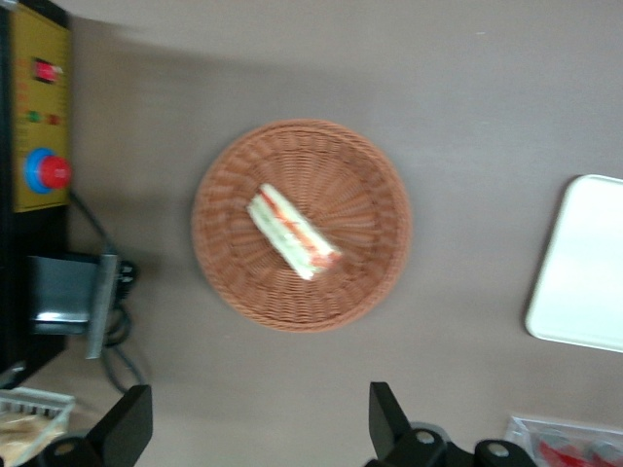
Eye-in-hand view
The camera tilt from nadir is 8 deg.
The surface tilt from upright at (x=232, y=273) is 40 deg.
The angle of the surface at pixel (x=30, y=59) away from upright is 5 deg.
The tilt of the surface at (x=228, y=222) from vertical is 45 deg.
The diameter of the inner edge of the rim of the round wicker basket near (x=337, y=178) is 272 mm.
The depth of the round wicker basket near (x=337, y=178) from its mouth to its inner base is 43 mm.
